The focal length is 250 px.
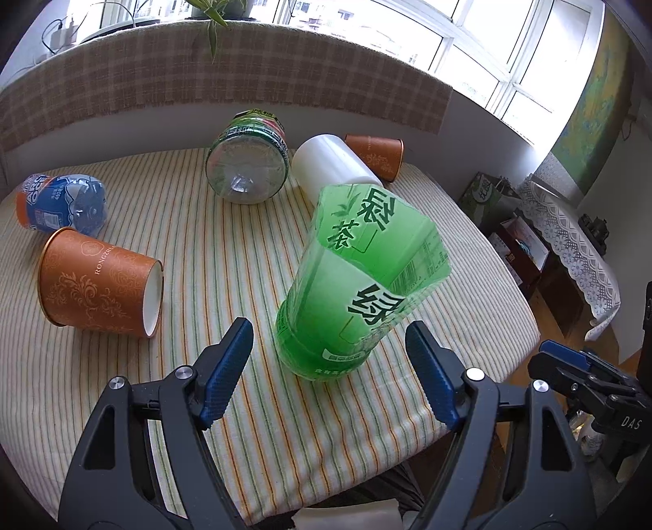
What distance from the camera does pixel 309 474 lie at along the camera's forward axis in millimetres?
113

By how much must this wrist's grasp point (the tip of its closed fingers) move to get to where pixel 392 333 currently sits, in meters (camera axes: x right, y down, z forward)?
(0.056, 0.029, 0.072)

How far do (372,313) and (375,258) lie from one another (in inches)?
2.06

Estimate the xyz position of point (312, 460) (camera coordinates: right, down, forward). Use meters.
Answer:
(-0.009, 0.127, 0.120)

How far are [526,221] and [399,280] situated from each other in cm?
110.3

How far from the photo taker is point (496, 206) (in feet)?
2.102

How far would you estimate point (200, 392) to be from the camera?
2.50 inches

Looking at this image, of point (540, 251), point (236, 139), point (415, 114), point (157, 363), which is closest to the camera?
point (157, 363)

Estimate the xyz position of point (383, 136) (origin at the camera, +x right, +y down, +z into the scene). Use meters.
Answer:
(0.115, -0.248, 0.459)

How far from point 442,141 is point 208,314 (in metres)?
0.599

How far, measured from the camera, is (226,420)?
0.406ft

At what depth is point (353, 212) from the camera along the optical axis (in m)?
0.122

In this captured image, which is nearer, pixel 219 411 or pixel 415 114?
pixel 219 411

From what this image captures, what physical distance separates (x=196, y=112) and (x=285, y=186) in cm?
19.9

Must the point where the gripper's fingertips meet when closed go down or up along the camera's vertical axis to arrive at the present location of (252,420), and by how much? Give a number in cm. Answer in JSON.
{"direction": "down", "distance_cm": 6.7}

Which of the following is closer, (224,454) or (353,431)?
(224,454)

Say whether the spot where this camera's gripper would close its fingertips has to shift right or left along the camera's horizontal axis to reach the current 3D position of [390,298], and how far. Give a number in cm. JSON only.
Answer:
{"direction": "right", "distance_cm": 2.1}

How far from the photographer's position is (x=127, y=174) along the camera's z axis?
0.767ft

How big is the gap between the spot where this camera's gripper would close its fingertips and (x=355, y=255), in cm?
4.1

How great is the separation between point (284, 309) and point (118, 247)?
11.8 cm

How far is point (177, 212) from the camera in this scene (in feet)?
0.721

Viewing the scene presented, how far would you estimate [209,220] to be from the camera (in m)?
0.226

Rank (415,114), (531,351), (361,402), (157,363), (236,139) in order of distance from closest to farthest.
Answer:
(157,363)
(361,402)
(236,139)
(531,351)
(415,114)

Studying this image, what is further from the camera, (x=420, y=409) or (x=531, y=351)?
(x=531, y=351)

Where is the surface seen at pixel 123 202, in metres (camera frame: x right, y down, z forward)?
(-0.225, -0.063, 0.205)

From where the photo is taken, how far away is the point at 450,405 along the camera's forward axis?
2.46 inches

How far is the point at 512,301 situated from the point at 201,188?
431 mm
